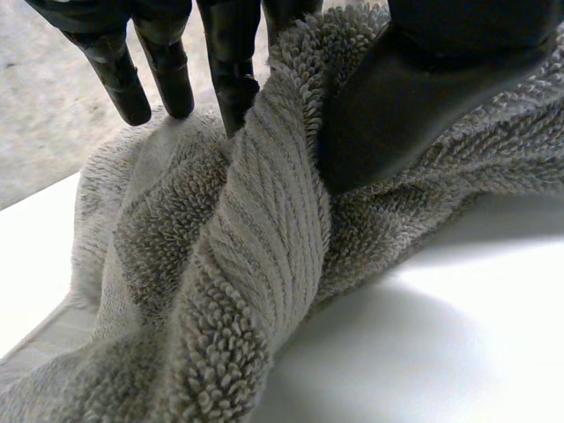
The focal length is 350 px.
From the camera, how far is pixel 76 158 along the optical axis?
21.72 inches

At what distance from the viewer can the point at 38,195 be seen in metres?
0.502

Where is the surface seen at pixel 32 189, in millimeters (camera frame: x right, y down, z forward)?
(-373, -37, 510)

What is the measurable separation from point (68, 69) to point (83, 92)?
37mm

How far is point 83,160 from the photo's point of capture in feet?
1.836

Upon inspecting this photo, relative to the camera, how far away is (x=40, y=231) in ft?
1.277

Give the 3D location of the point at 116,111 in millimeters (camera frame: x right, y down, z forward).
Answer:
(-286, -178, 593)

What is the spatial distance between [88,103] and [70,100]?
26 mm

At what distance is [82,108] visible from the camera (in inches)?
21.76

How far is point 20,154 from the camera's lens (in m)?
0.497

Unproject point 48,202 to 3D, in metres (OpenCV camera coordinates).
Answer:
(-0.316, -0.017, 0.464)

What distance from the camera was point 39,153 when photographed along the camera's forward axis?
0.513 m

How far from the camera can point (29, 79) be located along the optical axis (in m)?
0.497

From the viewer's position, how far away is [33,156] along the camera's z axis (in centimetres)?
50.9
